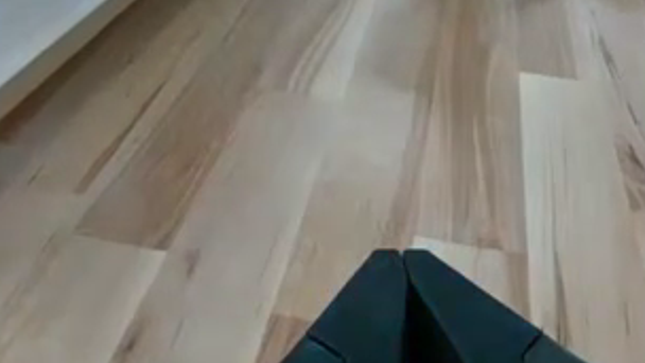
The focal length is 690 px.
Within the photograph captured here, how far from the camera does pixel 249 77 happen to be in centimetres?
35.5

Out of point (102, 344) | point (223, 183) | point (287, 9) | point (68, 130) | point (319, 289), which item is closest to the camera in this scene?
point (102, 344)

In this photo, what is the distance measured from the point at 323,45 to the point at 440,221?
151 mm

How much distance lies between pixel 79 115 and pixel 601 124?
0.253 meters

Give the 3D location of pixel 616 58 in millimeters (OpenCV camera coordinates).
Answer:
(172, -72, 394)

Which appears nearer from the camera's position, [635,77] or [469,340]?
[469,340]

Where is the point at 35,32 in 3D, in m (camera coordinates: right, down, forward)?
(-0.120, -0.062, 0.289)

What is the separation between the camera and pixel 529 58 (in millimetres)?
388

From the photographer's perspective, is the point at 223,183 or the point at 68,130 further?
the point at 68,130

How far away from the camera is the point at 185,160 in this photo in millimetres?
300

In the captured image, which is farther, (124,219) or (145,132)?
(145,132)

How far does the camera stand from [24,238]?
10.17 inches

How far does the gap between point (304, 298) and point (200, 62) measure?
6.70 inches

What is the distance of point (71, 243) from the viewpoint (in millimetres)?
258

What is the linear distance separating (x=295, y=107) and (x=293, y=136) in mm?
25

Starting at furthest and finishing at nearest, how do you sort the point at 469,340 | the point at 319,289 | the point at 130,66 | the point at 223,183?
the point at 130,66 > the point at 223,183 > the point at 319,289 > the point at 469,340

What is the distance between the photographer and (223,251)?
0.258 metres

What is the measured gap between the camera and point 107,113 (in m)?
0.324

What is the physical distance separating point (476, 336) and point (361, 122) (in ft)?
0.850

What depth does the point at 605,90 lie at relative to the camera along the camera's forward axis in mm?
365

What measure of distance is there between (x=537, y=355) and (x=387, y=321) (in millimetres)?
17

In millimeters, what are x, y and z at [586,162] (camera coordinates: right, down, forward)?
(122, -9, 313)

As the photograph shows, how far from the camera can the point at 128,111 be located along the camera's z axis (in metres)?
0.327
